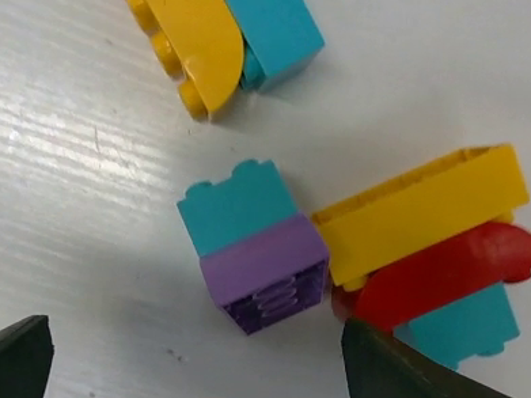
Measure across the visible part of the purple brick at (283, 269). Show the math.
Actual size ~ 3.1 cm
Opposite edges: (215, 301), (326, 250)
Size in the image = sqrt((326 - 215)**2 + (301 - 250)**2) = 122 px
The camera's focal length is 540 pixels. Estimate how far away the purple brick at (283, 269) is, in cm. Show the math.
Distance = focal length * actual size / size in the image = 540 * 3.1 / 122 = 13.7 cm
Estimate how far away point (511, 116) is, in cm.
18.5
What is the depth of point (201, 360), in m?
0.195
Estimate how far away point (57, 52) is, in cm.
17.8
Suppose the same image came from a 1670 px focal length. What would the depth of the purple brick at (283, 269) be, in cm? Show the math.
Distance = focal length * actual size / size in the image = 1670 * 3.1 / 122 = 42.4 cm
